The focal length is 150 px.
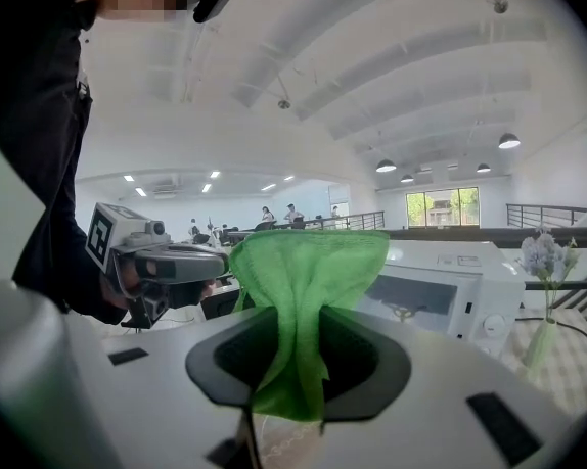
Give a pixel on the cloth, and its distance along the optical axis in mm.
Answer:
[306, 279], 106 mm

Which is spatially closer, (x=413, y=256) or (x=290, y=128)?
(x=413, y=256)

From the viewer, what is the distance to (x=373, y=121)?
9.877ft

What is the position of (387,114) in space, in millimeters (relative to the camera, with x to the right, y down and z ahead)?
(2189, -2815, 2743)

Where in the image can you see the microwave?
[449,290]

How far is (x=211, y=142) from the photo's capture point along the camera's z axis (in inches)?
90.37

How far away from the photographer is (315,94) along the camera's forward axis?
2404 millimetres

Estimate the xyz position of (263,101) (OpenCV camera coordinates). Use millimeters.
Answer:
(-594, -2561, 2410)

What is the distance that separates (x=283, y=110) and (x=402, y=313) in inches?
149.02

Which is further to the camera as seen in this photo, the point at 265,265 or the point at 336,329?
the point at 265,265

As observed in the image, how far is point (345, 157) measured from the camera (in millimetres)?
4185

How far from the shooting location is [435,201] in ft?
14.851

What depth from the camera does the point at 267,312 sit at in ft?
0.313

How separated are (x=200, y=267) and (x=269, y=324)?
92 mm

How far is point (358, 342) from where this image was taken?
0.218 ft

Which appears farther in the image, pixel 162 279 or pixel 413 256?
pixel 413 256

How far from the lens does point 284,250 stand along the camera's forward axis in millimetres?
110

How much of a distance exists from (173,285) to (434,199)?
23.361ft

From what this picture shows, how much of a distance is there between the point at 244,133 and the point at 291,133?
1099 mm
